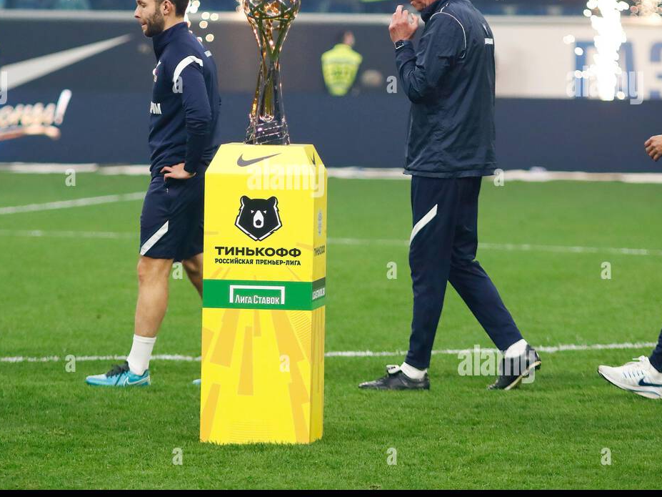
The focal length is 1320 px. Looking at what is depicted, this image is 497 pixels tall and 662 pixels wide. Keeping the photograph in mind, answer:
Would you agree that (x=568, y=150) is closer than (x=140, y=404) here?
No

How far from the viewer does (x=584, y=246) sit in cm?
1282

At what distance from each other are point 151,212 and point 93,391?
94cm

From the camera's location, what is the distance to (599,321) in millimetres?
8959

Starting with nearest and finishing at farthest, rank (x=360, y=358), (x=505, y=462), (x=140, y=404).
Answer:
(x=505, y=462) < (x=140, y=404) < (x=360, y=358)

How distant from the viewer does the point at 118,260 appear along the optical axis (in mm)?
11513

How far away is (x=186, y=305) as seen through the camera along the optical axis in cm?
952

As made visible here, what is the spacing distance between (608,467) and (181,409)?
204cm

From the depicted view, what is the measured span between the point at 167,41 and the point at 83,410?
192 cm

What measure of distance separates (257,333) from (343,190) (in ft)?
42.3

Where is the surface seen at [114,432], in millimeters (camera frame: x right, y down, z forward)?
(-941, 801, 5734)

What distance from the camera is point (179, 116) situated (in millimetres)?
6657

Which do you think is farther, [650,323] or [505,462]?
[650,323]

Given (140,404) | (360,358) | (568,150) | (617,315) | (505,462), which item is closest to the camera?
(505,462)

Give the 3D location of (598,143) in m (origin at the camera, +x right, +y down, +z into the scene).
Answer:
(4.15, -1.63, 20.60)

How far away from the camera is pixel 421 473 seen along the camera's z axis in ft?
16.8

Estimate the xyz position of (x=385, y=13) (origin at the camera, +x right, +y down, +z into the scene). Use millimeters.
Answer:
(890, -3836, 21554)

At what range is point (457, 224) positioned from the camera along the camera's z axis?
6764mm

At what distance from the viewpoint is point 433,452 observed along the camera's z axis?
5.46 m

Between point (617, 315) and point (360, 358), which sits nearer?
point (360, 358)

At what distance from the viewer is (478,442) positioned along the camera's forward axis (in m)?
5.65

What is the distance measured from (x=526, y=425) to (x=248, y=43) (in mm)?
15586

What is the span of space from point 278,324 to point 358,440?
647 millimetres
